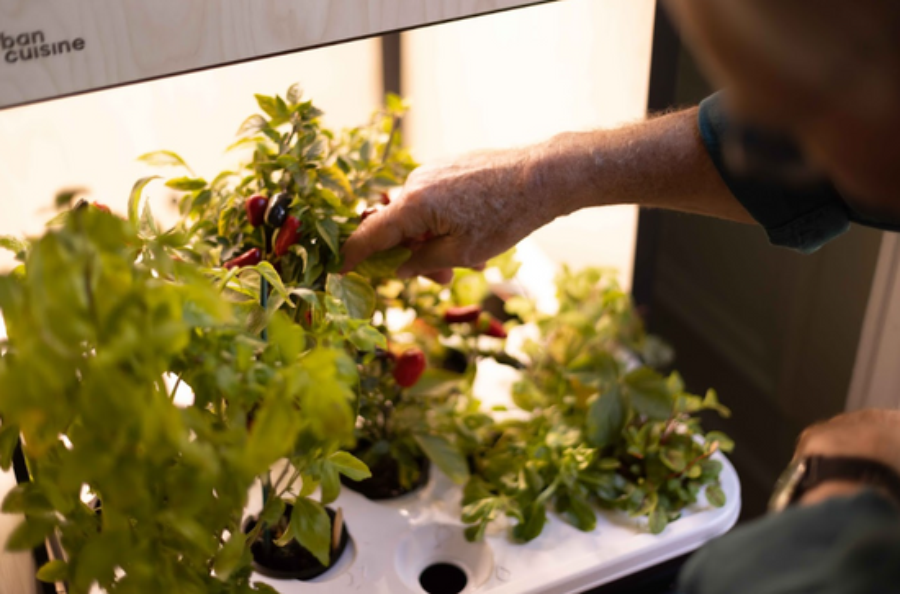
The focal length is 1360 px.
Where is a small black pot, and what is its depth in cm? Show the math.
Pixel: (293, 555)
Edges: (254, 557), (342, 552)
Span in the image = √((342 - 254)² + (557 - 552)²) = 88 px
Real span ≈ 6.2 cm
Distance from the camera = focal length × real span / span in the image = 1360 × 6.2 / 88 = 95.8 cm
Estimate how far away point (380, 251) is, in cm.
95.7
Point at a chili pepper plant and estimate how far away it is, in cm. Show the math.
Pixel: (303, 280)
Edges: (251, 117), (457, 480)
Span in the image = √((457 - 251)² + (480 - 117)²) = 417 px
Real span ≈ 29.0 cm
Distance from the camera = focal length × real span / span in the image = 1360 × 29.0 / 417 = 94.6 cm
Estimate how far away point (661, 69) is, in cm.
116.8
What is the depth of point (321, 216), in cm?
92.1
